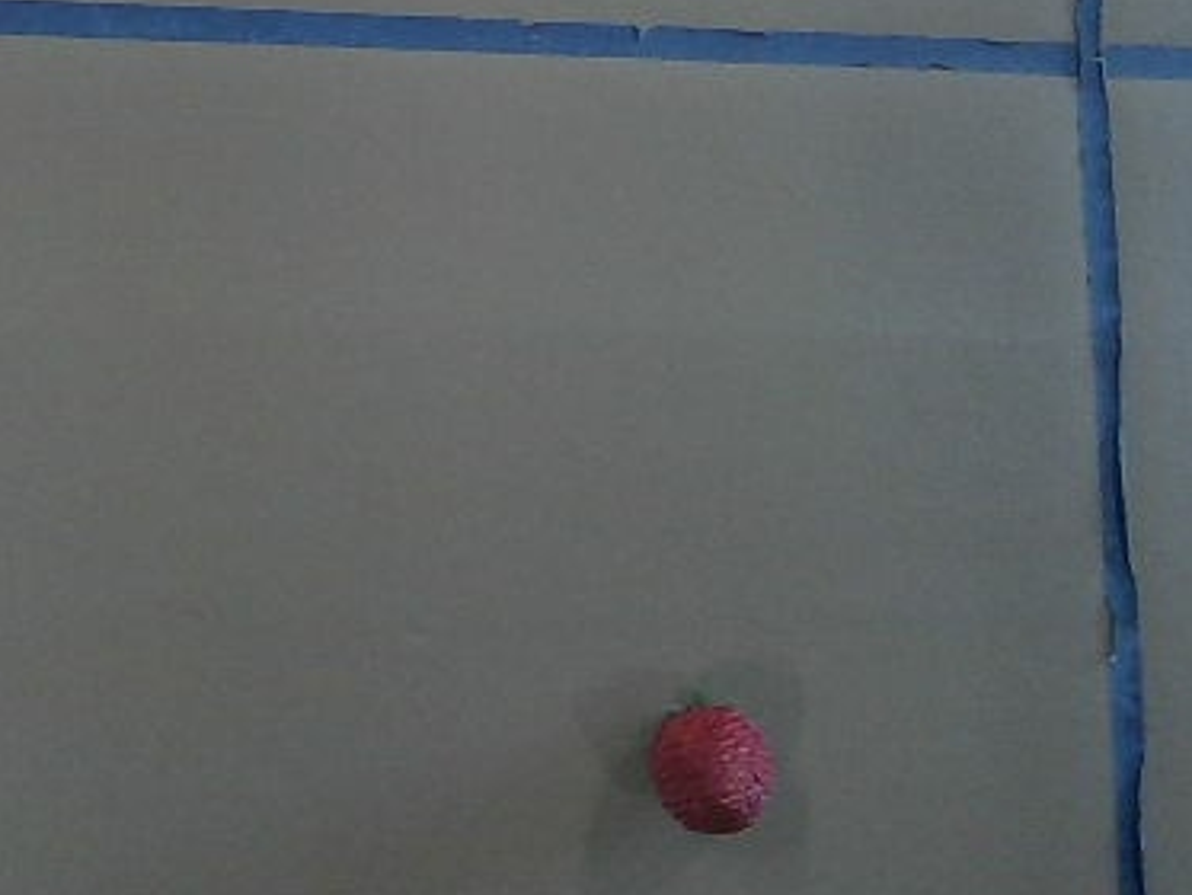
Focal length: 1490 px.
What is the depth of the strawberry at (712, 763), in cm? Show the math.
Real span ≈ 3.0 cm
Edge pixels: (712, 704), (712, 832)
Apparent span = 832 − 704 = 128 px
Distance = focal length × real span ÷ apparent span = 1490 × 3.0 ÷ 128 = 34.9 cm
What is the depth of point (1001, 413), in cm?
41.1
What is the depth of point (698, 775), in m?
0.360
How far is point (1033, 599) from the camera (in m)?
0.405
